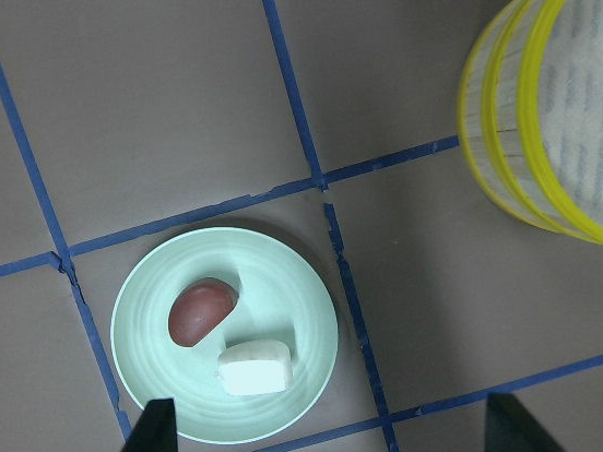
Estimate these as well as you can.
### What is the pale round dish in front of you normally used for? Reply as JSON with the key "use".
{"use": "serving or holding food"}

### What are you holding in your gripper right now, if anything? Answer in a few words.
Nothing, the gripper is empty.

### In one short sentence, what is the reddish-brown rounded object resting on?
The reddish-brown object is on a pale round plate.

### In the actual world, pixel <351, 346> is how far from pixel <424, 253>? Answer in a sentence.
It comes to 4.4 inches.

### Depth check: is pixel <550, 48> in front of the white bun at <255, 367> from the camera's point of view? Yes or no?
Yes.

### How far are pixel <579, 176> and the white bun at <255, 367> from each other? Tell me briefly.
Straight line: 11.4 inches.

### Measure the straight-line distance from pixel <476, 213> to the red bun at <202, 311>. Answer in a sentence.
That's roughly 10.2 inches.

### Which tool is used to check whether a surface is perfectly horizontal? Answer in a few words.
A spirit level

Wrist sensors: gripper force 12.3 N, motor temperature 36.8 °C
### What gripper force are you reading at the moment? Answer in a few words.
12.3 N

